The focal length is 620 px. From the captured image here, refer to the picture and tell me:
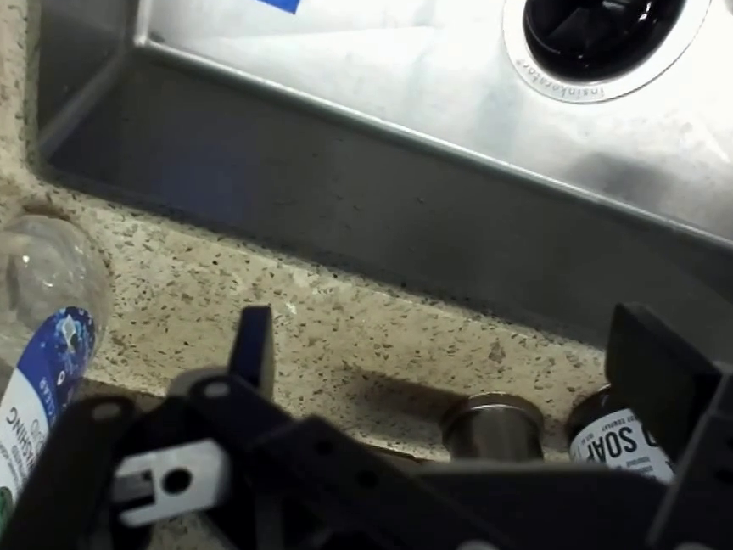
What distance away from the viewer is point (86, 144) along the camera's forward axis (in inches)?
11.53

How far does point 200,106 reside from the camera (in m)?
0.36

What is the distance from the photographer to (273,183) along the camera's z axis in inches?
12.94

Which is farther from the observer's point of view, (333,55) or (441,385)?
(333,55)

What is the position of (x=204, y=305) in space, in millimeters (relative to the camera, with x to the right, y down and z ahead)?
(-80, 15, 303)

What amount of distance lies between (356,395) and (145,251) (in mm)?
138

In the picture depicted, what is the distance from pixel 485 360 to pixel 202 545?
0.17 meters

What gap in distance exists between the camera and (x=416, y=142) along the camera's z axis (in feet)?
1.37

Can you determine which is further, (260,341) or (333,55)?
(333,55)

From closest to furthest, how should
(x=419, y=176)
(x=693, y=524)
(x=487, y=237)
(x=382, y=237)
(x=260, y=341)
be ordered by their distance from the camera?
(x=693, y=524) < (x=260, y=341) < (x=382, y=237) < (x=487, y=237) < (x=419, y=176)

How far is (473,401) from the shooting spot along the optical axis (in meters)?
0.34

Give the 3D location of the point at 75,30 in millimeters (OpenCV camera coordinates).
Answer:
(-134, -113, 278)

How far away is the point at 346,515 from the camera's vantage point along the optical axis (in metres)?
0.08

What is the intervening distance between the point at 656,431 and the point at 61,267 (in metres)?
0.24

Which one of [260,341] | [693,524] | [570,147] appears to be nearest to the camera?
[693,524]

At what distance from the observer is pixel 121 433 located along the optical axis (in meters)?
0.10

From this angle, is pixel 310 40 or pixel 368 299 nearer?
pixel 368 299

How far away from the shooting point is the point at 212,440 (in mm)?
106

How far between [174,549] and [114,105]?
22.9 cm

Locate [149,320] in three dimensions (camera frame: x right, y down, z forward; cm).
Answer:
(-11.0, 2.3, 31.1)

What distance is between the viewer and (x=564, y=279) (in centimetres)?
36.1

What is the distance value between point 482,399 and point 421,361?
42mm
